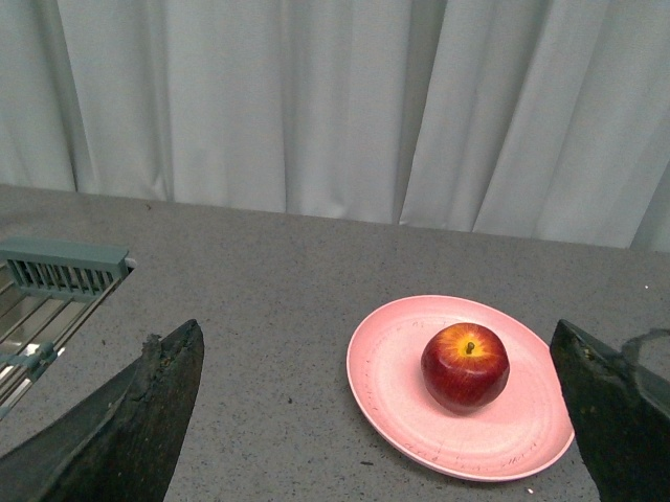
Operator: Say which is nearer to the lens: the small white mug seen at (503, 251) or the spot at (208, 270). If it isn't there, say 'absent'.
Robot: absent
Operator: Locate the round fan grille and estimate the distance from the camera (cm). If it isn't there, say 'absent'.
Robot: absent
Operator: Point to the grey-green grille, then give the depth in cm. If it isn't there, say 'absent'.
Robot: (63, 267), 61.9 centimeters
Operator: Depth of the plate seen at (398, 388) from the viewer (cm)? Leave out the unit. If it isn't there, say 'absent'.
Robot: 42.9
